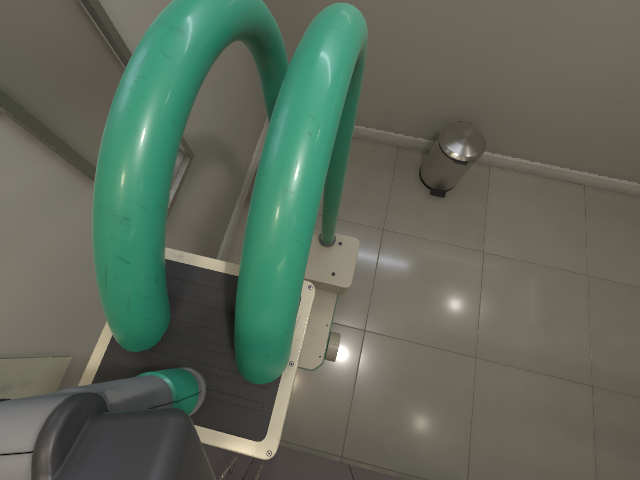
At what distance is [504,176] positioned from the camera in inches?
80.60

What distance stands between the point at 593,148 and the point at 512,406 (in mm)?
1468

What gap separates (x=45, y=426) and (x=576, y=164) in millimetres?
2489

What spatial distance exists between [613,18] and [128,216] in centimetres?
174.2

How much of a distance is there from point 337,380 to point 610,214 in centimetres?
195.6

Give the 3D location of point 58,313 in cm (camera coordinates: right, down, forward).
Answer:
(-64.3, 18.1, 78.1)

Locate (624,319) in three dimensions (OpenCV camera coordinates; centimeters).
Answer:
(169.2, 44.2, 176.6)

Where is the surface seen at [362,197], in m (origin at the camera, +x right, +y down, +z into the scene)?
(0.265, -0.265, 1.981)

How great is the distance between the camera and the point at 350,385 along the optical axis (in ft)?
5.36

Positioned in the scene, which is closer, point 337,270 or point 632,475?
point 337,270

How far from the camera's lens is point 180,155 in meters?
1.17

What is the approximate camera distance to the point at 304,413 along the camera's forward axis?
5.211 feet

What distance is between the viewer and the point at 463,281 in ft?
5.97

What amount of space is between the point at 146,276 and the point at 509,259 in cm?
202.4

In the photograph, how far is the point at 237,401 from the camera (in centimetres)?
32.9

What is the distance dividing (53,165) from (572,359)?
2.31 m

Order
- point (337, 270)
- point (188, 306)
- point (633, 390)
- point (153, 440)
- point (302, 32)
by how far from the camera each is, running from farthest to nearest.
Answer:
point (633, 390) > point (302, 32) > point (337, 270) > point (188, 306) > point (153, 440)

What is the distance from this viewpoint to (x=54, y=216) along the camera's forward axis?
2.332 feet

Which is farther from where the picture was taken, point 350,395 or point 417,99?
point 417,99

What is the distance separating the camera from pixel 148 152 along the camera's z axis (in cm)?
26.7

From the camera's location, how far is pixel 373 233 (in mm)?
1905

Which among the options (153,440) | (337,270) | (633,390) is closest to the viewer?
(153,440)
